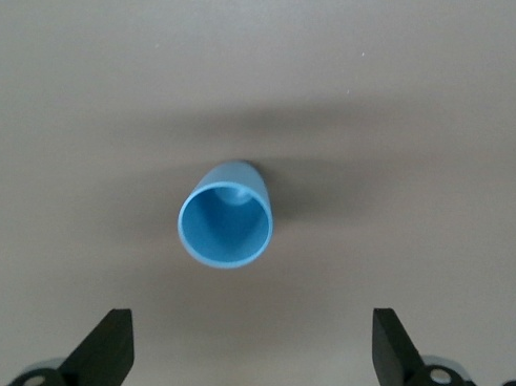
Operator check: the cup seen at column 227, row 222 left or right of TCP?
Left.
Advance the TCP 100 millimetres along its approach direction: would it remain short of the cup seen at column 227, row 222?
Yes.
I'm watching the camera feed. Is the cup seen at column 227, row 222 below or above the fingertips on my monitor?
Above.
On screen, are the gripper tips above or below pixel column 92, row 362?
Above.
